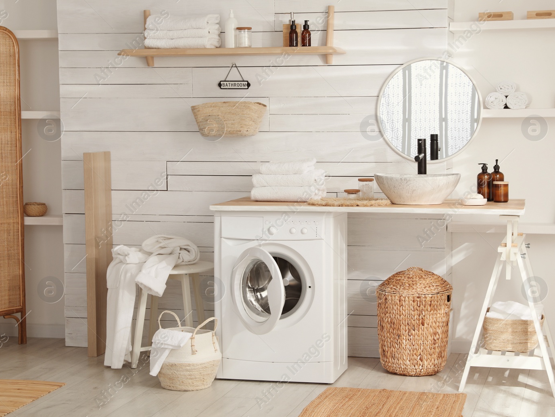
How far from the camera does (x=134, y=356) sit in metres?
3.50

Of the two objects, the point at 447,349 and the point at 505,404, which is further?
the point at 447,349

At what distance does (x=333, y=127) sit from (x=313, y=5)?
67 cm

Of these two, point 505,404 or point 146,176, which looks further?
point 146,176

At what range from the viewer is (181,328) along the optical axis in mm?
3303

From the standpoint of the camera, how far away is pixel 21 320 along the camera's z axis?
406cm

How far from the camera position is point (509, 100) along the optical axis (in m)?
3.52

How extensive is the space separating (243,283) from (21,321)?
5.42 ft

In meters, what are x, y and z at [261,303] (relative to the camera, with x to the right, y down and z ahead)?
(-0.08, 0.48, 3.33)

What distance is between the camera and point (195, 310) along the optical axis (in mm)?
3832

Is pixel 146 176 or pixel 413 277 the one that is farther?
pixel 146 176

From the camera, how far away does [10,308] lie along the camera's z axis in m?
3.96

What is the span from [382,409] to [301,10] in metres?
2.12

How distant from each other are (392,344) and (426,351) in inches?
6.6

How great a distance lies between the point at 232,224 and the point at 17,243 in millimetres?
1530

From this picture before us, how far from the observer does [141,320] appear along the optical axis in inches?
136

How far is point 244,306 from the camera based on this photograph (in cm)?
322

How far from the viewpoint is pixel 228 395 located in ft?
10.1

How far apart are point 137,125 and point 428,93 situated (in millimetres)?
1664

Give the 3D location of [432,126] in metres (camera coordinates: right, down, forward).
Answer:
(0.84, -0.45, 3.55)

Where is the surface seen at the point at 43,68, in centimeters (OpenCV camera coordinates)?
(-147, -88, 418)
